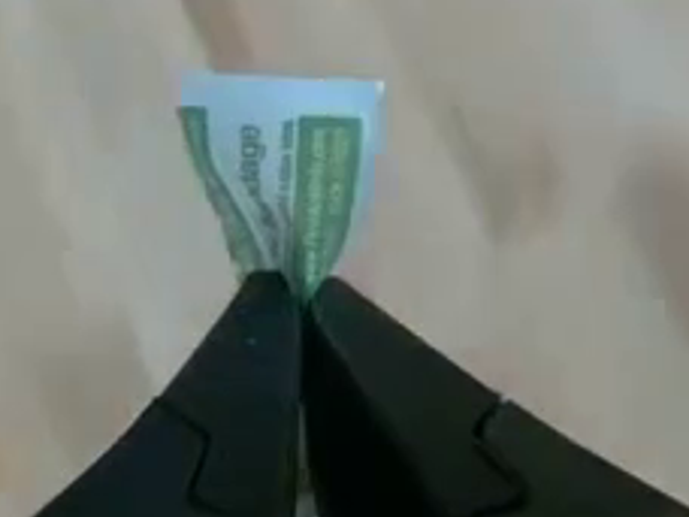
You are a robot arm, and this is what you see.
Question: What distance separates pixel (x=182, y=37) from the camera (centimetres)? Reply in plain English.
Answer: From the viewpoint of this photo, pixel (x=182, y=37) is 23.9cm away.

Question: Compared with pixel (x=424, y=4), is pixel (x=207, y=349) farther from the camera? Yes or no?
Answer: No

Question: depth check: pixel (x=252, y=470) beyond pixel (x=161, y=306)? Yes or no?
Answer: No

Question: Not the pixel distance, the real one: how far is pixel (x=182, y=37) from pixel (x=161, y=306) (centimetres)? Reply in plain English.
Answer: In the real scene, pixel (x=182, y=37) and pixel (x=161, y=306) are separated by 6.7cm, point to point.

